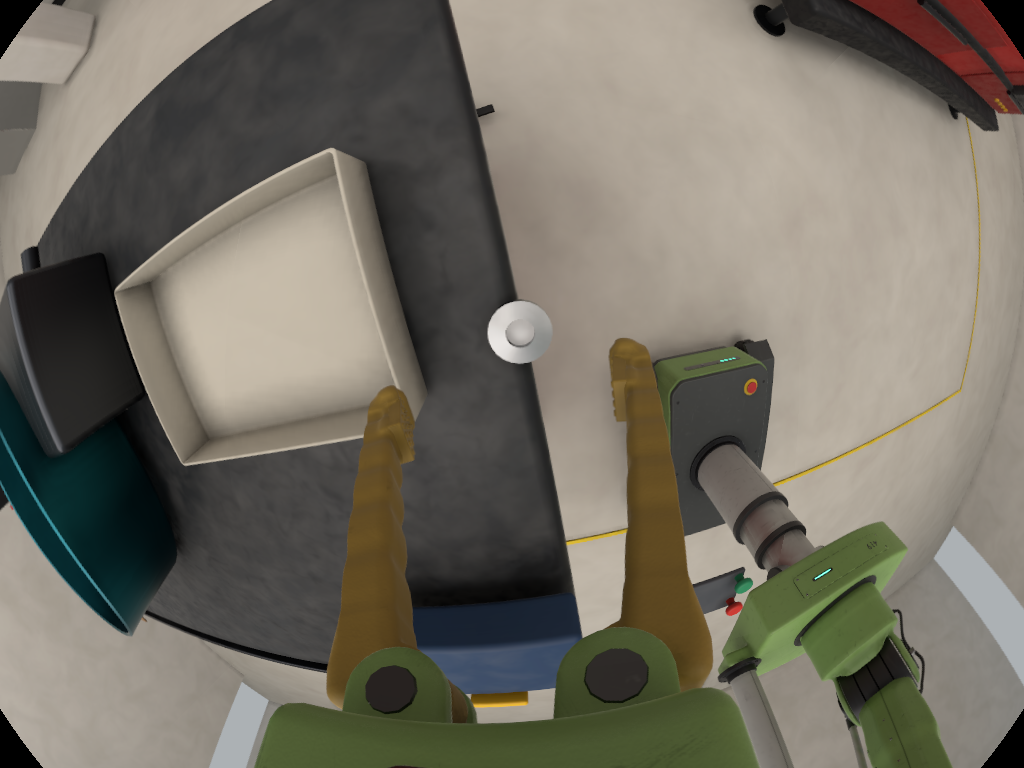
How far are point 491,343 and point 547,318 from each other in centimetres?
4.2

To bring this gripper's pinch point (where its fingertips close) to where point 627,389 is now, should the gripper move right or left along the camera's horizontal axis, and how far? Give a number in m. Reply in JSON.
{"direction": "right", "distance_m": 0.044}

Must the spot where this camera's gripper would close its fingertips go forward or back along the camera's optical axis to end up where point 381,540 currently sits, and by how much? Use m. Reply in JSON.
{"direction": "back", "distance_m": 0.093}

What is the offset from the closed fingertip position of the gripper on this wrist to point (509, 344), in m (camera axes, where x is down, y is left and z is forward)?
(-0.027, 0.000, 0.073)

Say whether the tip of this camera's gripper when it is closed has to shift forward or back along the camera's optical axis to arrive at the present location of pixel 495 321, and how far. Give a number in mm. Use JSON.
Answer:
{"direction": "forward", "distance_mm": 68}

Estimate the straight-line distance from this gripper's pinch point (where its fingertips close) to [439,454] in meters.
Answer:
0.14

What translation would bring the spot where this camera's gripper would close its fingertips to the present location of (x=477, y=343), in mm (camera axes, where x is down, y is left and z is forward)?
(-29, 22, 83)

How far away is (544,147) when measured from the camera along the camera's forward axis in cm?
83.8

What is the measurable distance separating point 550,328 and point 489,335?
1.64 inches

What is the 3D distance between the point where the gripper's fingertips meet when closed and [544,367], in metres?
0.92

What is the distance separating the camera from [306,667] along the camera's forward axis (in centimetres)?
48.0

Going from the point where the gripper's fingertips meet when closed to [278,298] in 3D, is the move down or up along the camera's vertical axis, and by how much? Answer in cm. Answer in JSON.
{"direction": "up", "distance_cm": 6.6}

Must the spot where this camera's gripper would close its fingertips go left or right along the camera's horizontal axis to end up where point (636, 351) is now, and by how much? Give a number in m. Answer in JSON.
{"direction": "right", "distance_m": 0.055}

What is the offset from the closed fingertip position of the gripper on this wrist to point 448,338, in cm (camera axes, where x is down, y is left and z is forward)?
(-3.3, 4.3, 8.1)

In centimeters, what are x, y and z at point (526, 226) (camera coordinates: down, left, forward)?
(-42.6, -3.9, 92.5)

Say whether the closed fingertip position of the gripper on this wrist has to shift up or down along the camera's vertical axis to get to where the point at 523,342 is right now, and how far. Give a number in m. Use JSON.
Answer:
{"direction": "up", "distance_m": 0.029}

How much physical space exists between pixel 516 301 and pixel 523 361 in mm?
42

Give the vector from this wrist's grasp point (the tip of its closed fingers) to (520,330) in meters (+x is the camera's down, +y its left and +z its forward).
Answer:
(-0.037, -0.008, 0.075)

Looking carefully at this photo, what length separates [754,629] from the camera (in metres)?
0.43

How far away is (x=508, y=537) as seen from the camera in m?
0.33
